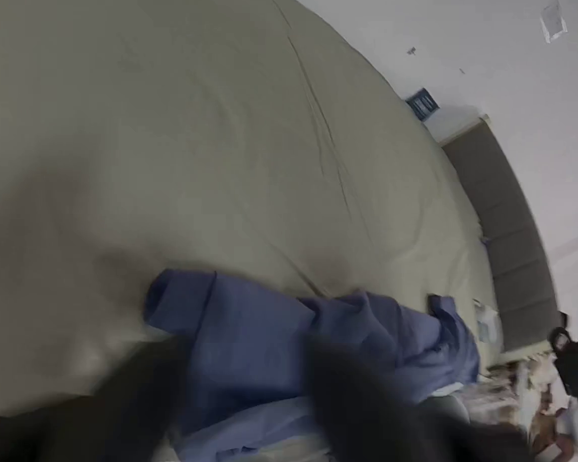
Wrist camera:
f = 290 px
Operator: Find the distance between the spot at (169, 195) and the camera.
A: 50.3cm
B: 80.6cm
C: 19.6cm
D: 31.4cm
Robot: C: 19.6cm
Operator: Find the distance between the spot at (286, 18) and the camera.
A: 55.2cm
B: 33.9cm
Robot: A: 55.2cm
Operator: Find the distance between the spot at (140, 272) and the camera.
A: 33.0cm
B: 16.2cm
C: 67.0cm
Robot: B: 16.2cm
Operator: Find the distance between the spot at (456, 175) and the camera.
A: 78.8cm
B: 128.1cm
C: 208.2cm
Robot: B: 128.1cm
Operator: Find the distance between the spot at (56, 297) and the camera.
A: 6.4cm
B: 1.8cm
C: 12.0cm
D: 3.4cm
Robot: C: 12.0cm
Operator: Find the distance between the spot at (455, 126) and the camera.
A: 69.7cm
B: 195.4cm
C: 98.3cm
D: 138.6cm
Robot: D: 138.6cm
